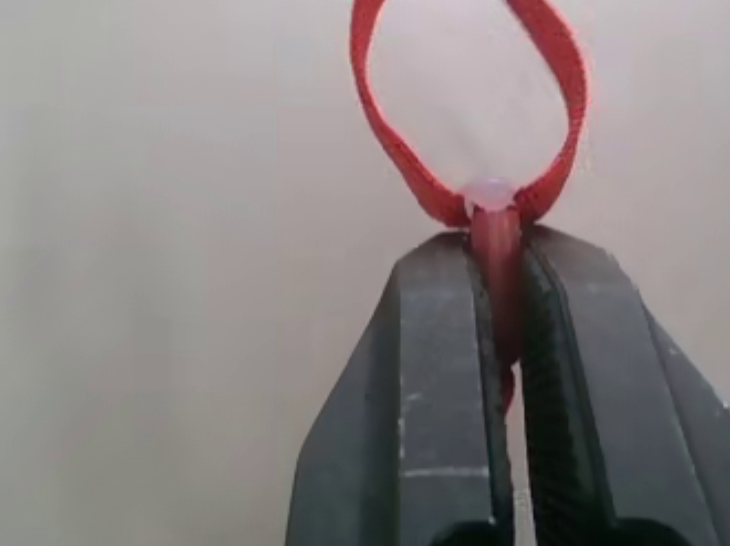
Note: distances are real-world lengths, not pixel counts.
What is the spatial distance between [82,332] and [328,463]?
0.369 feet

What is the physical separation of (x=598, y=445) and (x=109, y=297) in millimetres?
127

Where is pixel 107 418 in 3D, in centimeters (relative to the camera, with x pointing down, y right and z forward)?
(2.4, -4.3, 15.2)

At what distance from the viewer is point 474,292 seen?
7.7 centimetres

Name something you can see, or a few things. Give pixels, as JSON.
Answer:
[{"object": "red keychain", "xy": [470, 45]}]

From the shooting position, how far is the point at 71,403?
15.5cm

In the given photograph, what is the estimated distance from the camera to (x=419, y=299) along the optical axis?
7.6 centimetres

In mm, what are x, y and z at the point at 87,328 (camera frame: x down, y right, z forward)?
(10, -51, 166)

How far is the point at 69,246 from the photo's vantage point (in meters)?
0.18

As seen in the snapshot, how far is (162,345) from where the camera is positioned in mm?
162

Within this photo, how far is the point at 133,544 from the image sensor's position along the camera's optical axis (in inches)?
5.21

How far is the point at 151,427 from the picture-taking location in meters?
0.15

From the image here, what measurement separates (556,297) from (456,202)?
0.082ft

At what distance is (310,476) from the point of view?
0.07m
